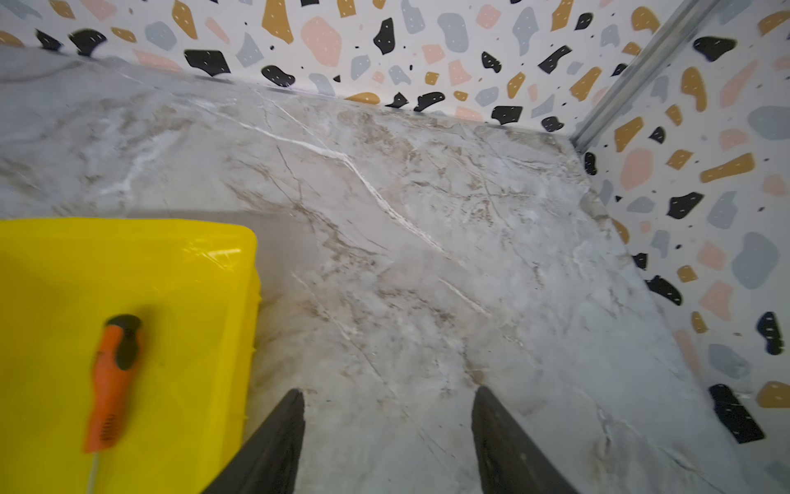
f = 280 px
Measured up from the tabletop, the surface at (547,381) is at 0.0 inches.
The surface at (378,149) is 0.0 inches above the tabletop.
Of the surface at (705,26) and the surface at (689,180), the surface at (689,180) is lower.
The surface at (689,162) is 3.2 inches above the tabletop.
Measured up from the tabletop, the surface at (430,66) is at 2.1 inches.
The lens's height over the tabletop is 10.6 inches.
